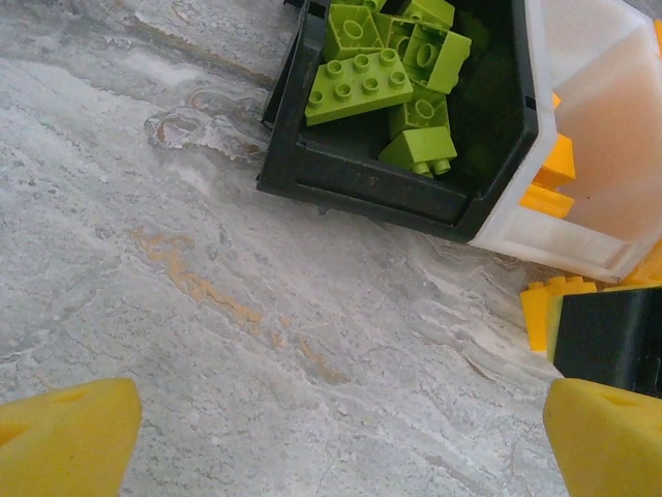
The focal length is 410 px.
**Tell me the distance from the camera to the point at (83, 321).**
16.7 centimetres

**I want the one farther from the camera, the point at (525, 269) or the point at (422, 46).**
the point at (525, 269)

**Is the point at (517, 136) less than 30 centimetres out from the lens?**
yes

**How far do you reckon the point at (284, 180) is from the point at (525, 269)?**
18.3 centimetres

